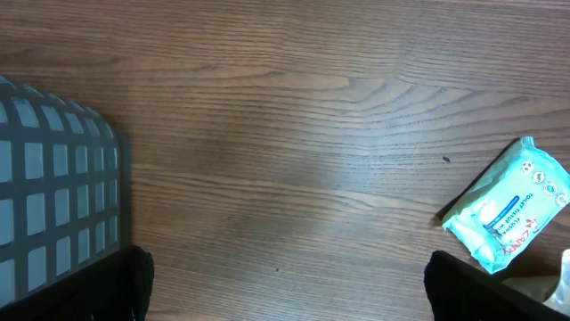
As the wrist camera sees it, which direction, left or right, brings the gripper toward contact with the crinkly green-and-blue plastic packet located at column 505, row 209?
Right.
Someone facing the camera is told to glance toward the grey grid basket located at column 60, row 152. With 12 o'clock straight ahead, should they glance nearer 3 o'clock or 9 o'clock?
3 o'clock.
